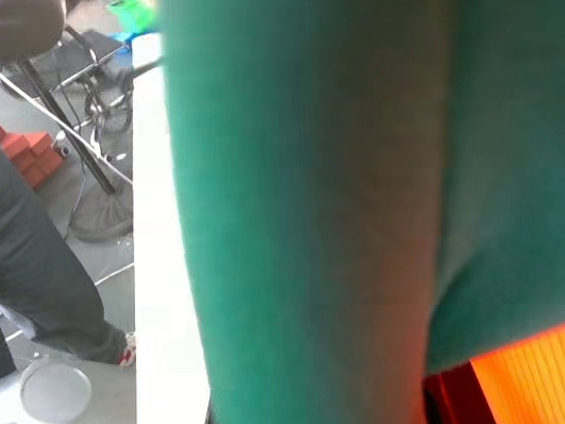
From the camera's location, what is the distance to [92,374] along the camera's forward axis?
0.393m

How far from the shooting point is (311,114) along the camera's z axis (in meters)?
0.055

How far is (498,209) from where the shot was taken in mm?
60

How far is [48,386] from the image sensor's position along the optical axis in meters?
0.366

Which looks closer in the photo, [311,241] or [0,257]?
[311,241]

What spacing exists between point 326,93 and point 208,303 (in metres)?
0.034

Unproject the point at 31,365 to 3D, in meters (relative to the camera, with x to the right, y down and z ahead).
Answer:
(-0.225, 0.138, 0.379)

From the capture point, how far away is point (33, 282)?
0.798 metres

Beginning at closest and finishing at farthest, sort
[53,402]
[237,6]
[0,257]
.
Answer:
[237,6] → [53,402] → [0,257]

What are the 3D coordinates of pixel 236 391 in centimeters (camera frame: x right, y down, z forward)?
(-0.7, 2.7, 6.3)

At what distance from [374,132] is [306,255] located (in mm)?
19

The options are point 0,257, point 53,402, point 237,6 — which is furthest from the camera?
point 0,257

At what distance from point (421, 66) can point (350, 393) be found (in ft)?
0.147

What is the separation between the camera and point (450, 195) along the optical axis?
0.194 ft

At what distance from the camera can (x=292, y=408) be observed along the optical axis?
59 millimetres

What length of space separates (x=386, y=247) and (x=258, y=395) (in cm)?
2.9

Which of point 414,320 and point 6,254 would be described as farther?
point 6,254

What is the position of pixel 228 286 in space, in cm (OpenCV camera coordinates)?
(-0.7, 1.0, 5.9)

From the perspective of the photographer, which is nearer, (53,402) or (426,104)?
(426,104)

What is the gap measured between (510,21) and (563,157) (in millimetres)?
20

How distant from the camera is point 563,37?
0.055 m

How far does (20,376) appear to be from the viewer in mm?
366

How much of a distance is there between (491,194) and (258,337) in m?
0.039
